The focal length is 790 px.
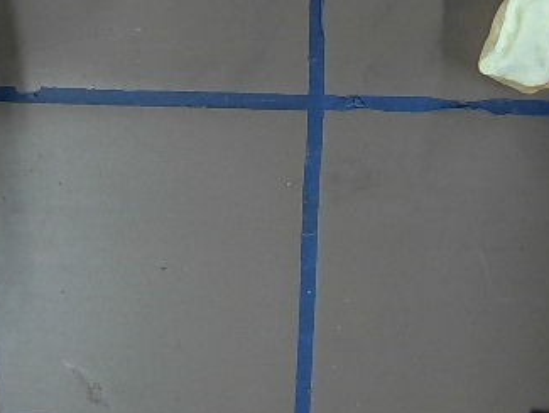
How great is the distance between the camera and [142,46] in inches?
19.07

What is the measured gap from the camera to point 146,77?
1.600 ft

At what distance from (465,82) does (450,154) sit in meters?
0.046

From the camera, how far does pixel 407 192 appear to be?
50.6 centimetres

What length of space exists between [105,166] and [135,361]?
129 mm

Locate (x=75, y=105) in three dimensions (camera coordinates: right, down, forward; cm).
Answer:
(-12.6, -6.4, 48.9)

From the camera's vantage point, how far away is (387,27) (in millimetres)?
488

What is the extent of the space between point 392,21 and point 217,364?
0.247m

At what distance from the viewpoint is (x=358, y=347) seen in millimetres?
522

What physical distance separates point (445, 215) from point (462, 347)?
8.7 centimetres

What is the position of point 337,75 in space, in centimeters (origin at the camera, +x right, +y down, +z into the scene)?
(3.9, -8.2, 49.2)

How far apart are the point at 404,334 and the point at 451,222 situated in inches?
3.09

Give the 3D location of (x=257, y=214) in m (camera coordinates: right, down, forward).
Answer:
(-0.011, 0.005, 0.505)

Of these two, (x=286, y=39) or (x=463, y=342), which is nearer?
(x=286, y=39)

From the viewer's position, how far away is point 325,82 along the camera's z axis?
49.2cm

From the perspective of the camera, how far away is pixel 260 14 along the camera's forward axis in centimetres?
48.4

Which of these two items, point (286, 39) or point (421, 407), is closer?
point (286, 39)

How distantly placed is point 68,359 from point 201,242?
0.118m

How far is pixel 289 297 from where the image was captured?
0.515m

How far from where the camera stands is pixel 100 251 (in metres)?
0.506

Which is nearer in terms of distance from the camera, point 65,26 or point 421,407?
point 65,26
